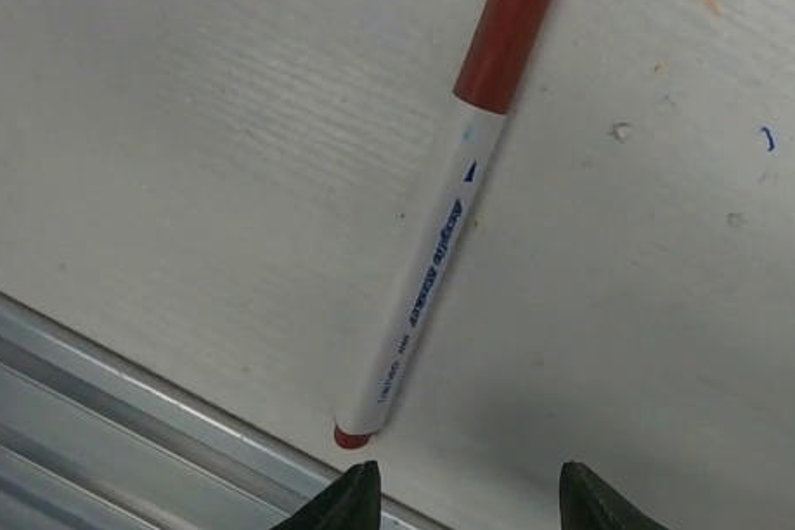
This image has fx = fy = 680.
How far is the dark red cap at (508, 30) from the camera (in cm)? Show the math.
Physical size: about 1.2 cm
Edges: (481, 20), (534, 40)
Size in pixels = sqrt((534 - 481)^2 + (40 - 20)^2) = 57 px
Depth = focal length * physical size / size in pixels = 680 * 1.2 / 57 = 14.3 cm
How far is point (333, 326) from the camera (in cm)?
17.7
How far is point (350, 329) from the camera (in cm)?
17.7
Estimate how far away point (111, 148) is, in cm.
17.1
